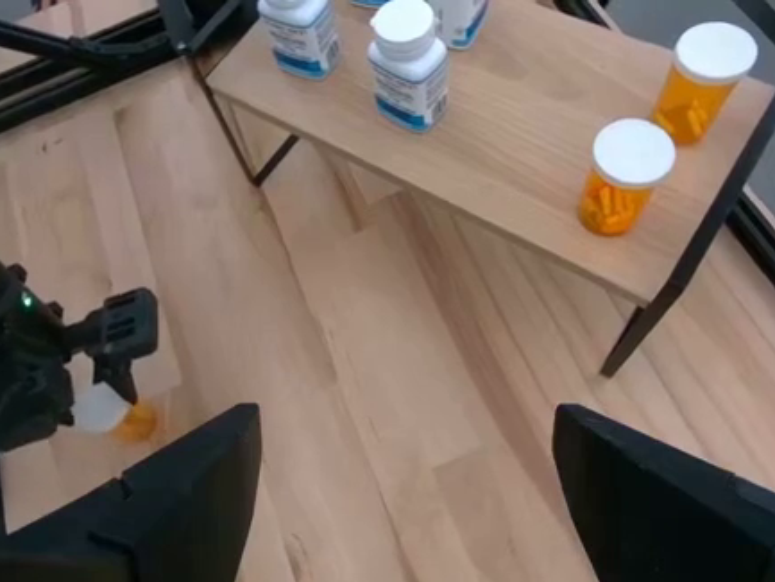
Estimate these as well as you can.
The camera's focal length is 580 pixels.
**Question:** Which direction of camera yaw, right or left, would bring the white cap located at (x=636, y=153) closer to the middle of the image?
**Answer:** right

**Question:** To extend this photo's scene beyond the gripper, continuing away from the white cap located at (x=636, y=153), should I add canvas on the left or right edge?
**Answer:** left

